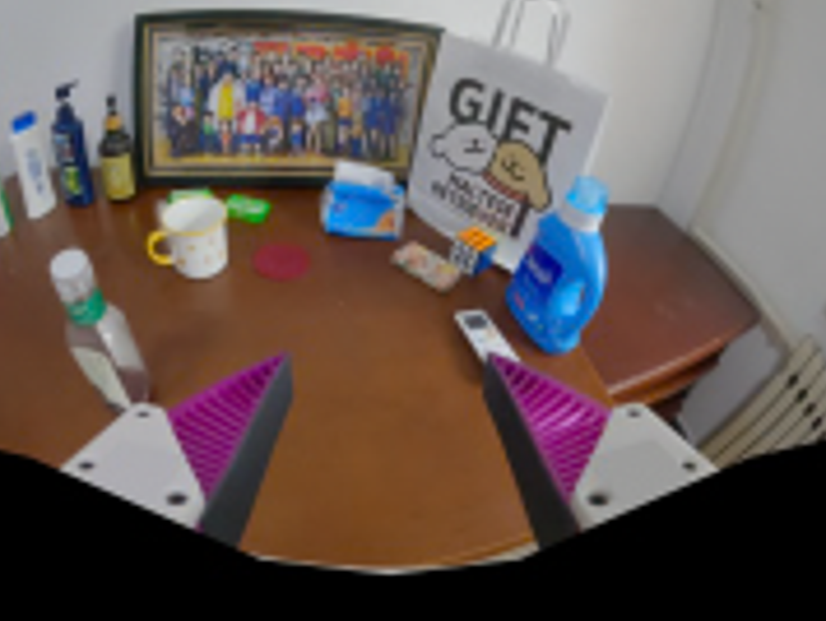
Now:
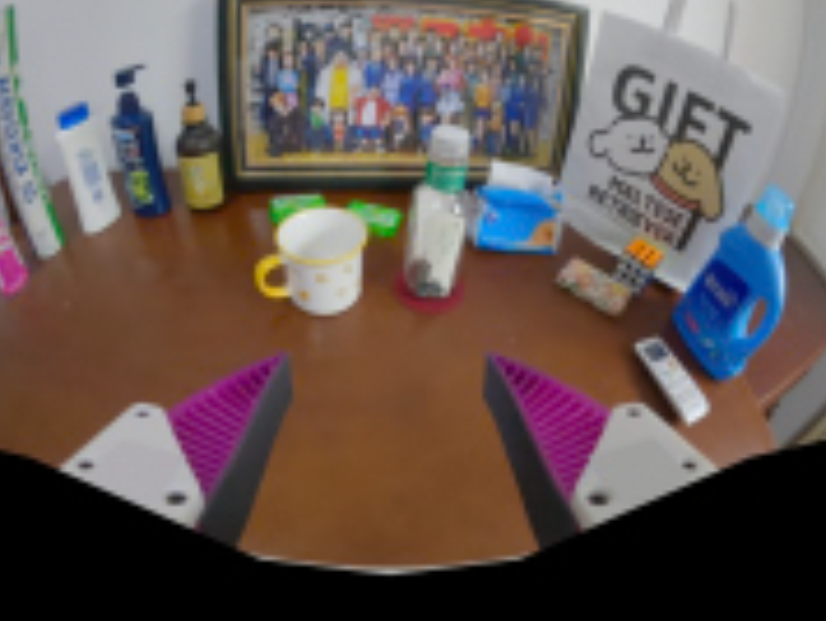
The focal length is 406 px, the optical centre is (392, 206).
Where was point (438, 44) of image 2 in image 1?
[307, 64]
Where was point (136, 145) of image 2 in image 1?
[70, 147]
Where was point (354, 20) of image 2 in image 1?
[240, 46]
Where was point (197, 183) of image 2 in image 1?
[114, 178]
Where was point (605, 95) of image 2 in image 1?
[443, 103]
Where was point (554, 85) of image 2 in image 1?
[412, 97]
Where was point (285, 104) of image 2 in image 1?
[183, 115]
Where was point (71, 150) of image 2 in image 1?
[21, 150]
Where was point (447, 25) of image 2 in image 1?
[316, 48]
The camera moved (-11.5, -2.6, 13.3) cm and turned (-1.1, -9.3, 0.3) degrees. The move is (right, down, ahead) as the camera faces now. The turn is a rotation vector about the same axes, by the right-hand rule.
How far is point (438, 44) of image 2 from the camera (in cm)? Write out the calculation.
In image 1: (307, 64)
Lens distortion: too large to triangulate
Estimated depth ≈ 59.9 cm
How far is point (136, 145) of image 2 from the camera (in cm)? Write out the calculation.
In image 1: (70, 147)
Lens distortion: too large to triangulate
Estimated depth ≈ 49.4 cm
